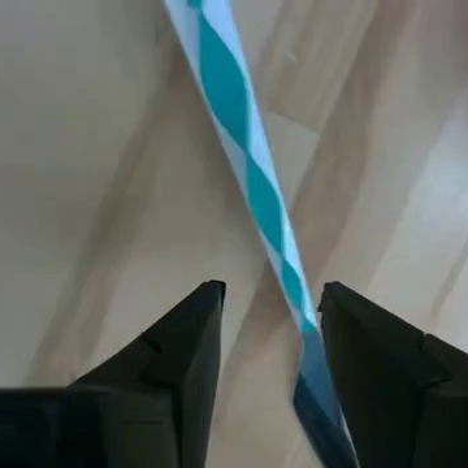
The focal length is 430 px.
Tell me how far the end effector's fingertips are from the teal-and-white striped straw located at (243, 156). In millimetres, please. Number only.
48
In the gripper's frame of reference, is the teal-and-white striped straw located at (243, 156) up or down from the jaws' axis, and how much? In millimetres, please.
up 32
